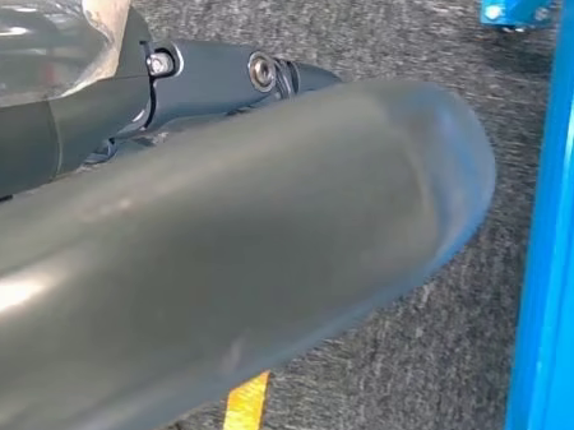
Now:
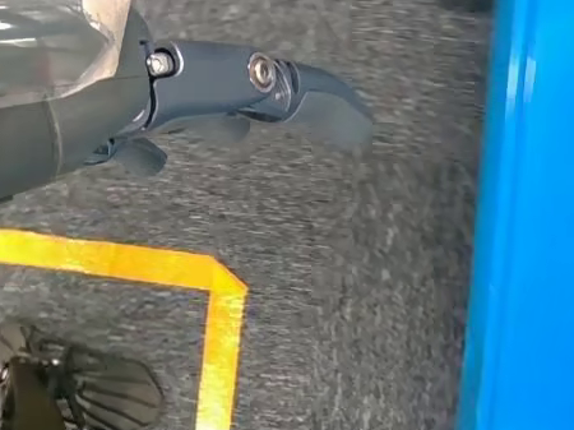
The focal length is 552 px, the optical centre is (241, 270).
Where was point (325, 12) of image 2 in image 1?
[372, 65]
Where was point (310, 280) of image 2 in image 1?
[341, 332]
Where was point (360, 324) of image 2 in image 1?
[390, 381]
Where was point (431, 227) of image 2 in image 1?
[469, 286]
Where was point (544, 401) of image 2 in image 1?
out of view
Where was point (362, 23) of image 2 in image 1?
[408, 78]
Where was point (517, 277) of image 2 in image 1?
[566, 355]
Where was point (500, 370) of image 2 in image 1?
out of view
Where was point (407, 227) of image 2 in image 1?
[444, 285]
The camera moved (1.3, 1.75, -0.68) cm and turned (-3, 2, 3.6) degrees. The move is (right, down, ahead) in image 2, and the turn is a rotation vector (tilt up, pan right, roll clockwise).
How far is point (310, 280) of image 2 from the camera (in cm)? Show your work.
Match in image 1: (341, 332)
Lens distortion: small
Corrected for the turn = (341, 332) rotated by (3, -2, -3.6) degrees = (324, 297)
Parallax in y = 297 − 280 = 17 px
Pixels from centre = 297 − 270 = 27 px
Depth = (focal length × move down − pixels from centre × move ahead) ÷ parallax = (552 × 1.75 − 27 × (-0.68)) ÷ 17 = (966 − (-18.36)) ÷ 17 = 984.36 ÷ 17 = 57.9 cm
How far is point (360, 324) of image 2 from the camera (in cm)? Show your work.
Match in image 1: (390, 381)
Lens distortion: small
Corrected for the turn = (390, 381) rotated by (3, -2, -3.6) degrees = (374, 342)
Parallax in y = 342 − 324 = 18 px
Pixels from centre = 342 − 270 = 72 px
Depth = (focal length × move down − pixels from centre × move ahead) ÷ parallax = (552 × 1.75 − 72 × (-0.68)) ÷ 18 = (966 − (-48.96)) ÷ 18 = 1014.96 ÷ 18 = 56.4 cm
